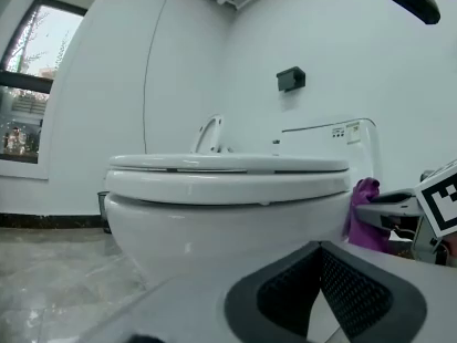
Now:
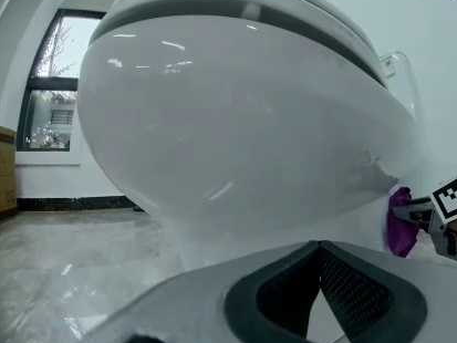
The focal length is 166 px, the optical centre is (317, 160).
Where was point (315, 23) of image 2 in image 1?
[304, 195]
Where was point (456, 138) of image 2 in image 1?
[410, 182]
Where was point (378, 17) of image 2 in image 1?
[354, 61]
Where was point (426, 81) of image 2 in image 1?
[389, 130]
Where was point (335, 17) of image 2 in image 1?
[316, 170]
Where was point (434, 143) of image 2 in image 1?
[391, 185]
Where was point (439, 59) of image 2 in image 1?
[403, 110]
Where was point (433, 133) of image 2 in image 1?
[391, 176]
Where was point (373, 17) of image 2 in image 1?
[349, 60]
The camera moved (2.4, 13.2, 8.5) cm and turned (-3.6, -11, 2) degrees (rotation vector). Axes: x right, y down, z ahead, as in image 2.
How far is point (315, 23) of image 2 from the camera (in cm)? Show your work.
Same point in image 1: (304, 195)
Lens distortion: too large to triangulate
Depth by eye: about 10.5 cm
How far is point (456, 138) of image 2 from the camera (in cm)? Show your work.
Same point in image 1: (410, 182)
Lens distortion: too large to triangulate
Depth by eye: about 54.8 cm
